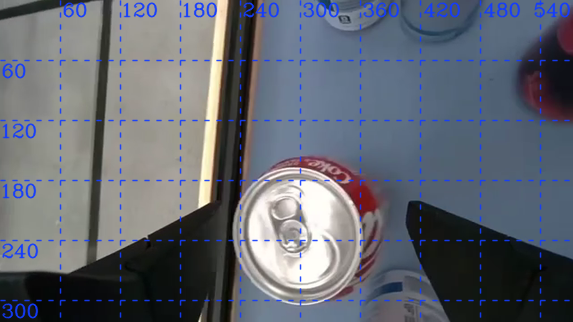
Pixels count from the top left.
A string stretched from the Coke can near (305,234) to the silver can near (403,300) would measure 3.4 inches.
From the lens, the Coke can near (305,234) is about 4.2 inches away.
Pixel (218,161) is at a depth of 9.9 inches.
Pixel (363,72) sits 9.0 inches from the camera.
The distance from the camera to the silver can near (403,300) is 6.0 inches.
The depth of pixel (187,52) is 50.0 inches.
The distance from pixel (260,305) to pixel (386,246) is 4.6 inches.
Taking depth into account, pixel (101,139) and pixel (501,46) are 65.6 inches apart.
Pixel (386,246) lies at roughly 8.3 inches from the camera.
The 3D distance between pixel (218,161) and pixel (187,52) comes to 46.9 inches.
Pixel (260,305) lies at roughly 9.6 inches from the camera.
